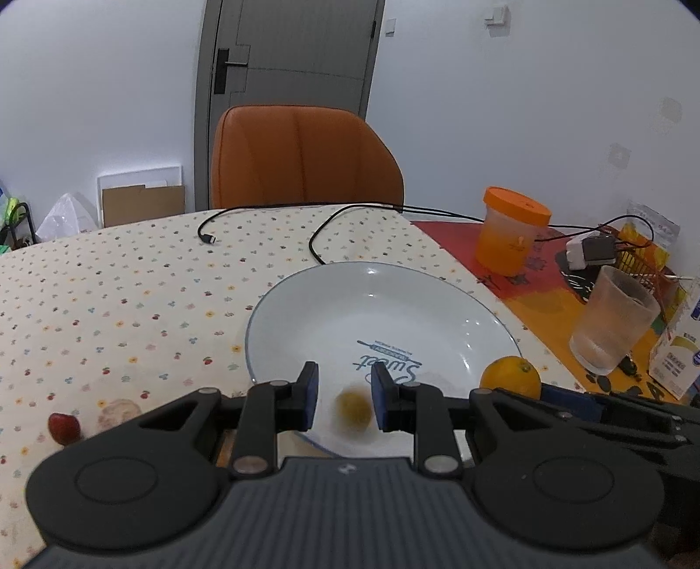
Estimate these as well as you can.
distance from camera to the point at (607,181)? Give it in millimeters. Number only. 571
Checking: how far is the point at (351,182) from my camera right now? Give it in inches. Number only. 27.8
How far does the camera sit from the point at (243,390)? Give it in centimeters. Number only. 20.9
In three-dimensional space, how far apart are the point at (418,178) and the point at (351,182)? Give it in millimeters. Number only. 684
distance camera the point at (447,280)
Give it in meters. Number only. 0.380
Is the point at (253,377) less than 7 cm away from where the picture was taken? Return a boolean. False
